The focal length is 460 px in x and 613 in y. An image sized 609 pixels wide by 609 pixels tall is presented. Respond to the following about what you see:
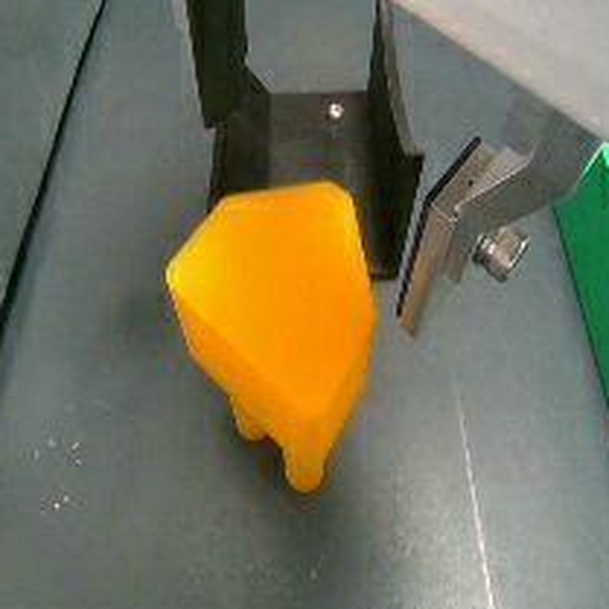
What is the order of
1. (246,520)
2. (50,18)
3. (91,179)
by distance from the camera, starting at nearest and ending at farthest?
(246,520) < (91,179) < (50,18)

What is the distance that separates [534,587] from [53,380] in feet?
0.806

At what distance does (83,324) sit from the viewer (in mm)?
255

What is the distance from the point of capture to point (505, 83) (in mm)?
337

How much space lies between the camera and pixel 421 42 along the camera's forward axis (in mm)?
356

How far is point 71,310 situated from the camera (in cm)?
25.9

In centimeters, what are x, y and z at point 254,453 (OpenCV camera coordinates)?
(-2.5, 5.5, 22.6)

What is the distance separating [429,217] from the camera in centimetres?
11.6

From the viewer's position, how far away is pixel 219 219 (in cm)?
15.5

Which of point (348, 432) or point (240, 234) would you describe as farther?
point (348, 432)

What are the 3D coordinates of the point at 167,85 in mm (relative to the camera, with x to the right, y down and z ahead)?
(-105, -126, 339)

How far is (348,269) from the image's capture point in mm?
146

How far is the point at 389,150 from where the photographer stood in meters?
0.249

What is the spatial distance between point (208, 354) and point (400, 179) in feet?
0.400

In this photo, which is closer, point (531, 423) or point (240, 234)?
point (240, 234)

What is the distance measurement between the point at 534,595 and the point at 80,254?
0.275 meters

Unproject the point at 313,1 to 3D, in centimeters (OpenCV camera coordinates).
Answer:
(0.7, -19.5, 38.1)

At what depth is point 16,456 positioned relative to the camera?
0.737 ft

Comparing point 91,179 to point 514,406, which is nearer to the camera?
point 514,406

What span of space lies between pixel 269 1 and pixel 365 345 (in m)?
0.321

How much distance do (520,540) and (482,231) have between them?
147mm

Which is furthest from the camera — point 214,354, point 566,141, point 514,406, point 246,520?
point 514,406

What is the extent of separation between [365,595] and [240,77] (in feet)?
0.560
